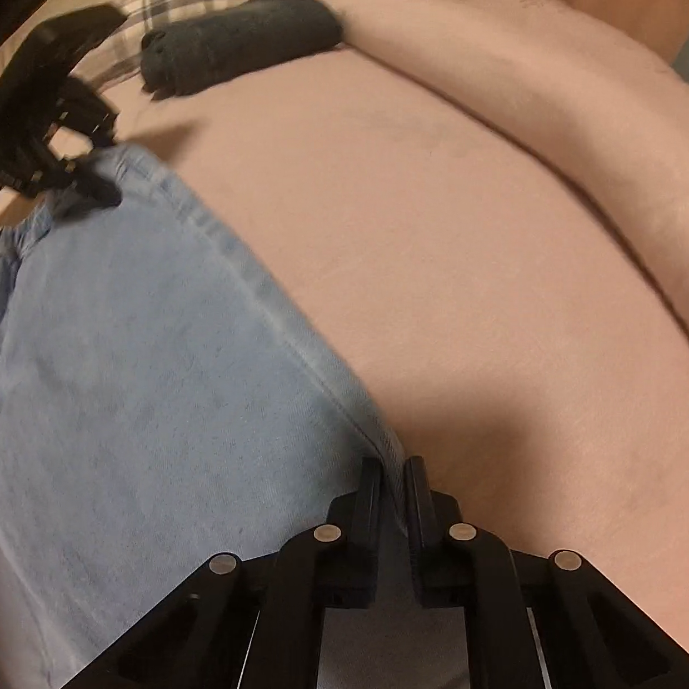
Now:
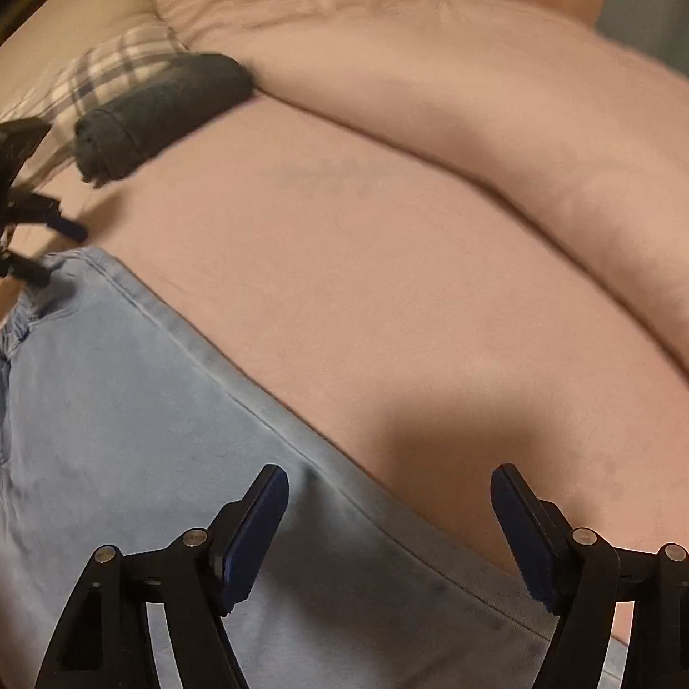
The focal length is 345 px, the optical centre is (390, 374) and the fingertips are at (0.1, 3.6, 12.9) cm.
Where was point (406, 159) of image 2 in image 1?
[498, 140]
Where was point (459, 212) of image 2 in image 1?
[546, 201]
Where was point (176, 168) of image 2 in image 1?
[250, 97]
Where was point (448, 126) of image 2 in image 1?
[551, 118]
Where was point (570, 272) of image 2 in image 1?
[641, 285]
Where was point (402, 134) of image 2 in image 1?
[499, 116]
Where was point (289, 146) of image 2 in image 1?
[376, 97]
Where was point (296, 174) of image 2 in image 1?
[380, 129]
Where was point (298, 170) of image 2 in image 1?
[382, 125]
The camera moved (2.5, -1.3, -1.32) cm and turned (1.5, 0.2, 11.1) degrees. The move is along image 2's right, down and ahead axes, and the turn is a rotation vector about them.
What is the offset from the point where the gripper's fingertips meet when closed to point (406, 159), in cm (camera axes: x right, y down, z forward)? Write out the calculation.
Match in image 1: (498, 140)
Lens distortion: too large to triangulate
Depth by eye ≈ 17.4 cm
Right of the camera ≈ 1.0 cm
Down from the camera ≈ -12.6 cm
Offset = (right, down, depth) - fingertips = (1.0, -12.6, 17.4) - (0.1, 3.6, 12.9) = (0.9, -16.2, 4.5) cm
Between the fingers? no
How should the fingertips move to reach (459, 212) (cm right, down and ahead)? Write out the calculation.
Match in image 1: (546, 201)
Lens distortion: too large to triangulate
Depth by eye ≈ 15.8 cm
Right of the camera ≈ 3.5 cm
Down from the camera ≈ -8.2 cm
Offset = (right, down, depth) - fingertips = (3.5, -8.2, 15.8) - (0.1, 3.6, 12.9) = (3.4, -11.8, 2.9) cm
Between the fingers? no
